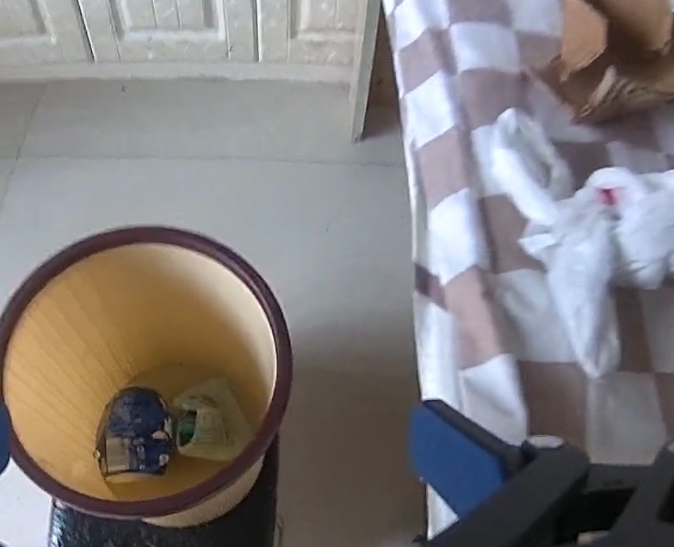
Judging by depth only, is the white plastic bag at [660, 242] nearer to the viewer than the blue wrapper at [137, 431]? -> Yep.
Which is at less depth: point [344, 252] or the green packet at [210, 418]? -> The green packet at [210, 418].
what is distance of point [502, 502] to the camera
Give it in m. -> 0.078 metres.
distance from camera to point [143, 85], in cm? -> 127.4 centimetres.
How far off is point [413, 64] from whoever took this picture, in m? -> 0.339 metres.
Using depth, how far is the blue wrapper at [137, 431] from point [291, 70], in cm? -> 86.7 centimetres.
